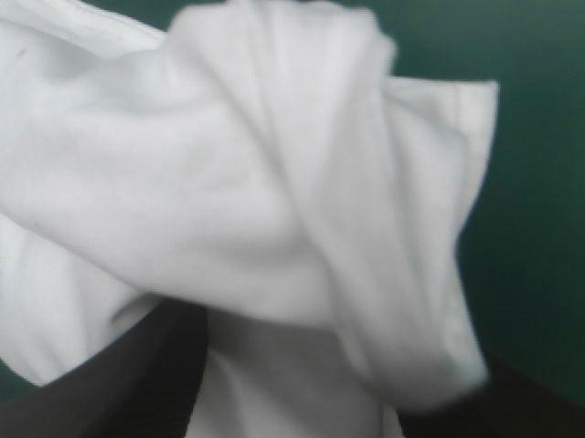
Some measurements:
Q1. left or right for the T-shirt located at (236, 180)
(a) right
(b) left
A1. b

